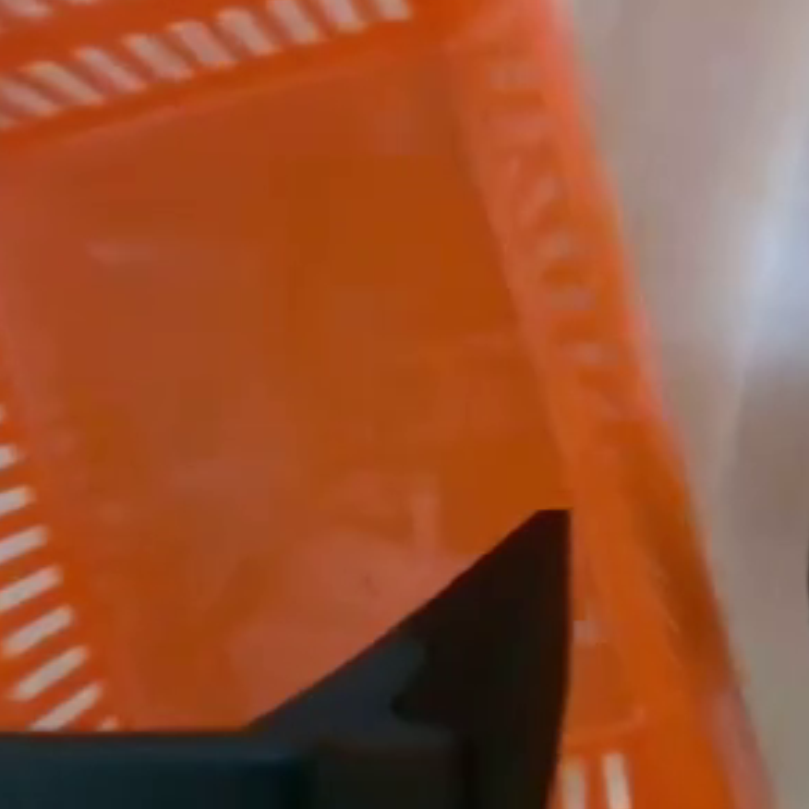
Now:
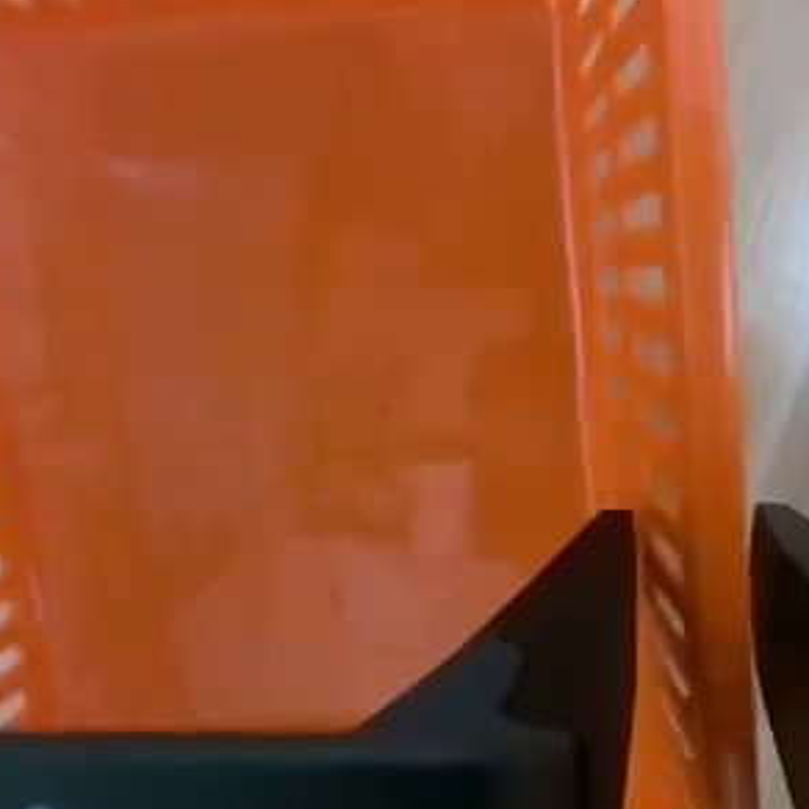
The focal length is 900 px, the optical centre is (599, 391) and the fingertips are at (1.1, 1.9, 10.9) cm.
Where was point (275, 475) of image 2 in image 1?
[293, 503]
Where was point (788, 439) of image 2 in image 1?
[743, 435]
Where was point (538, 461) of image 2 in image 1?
[507, 464]
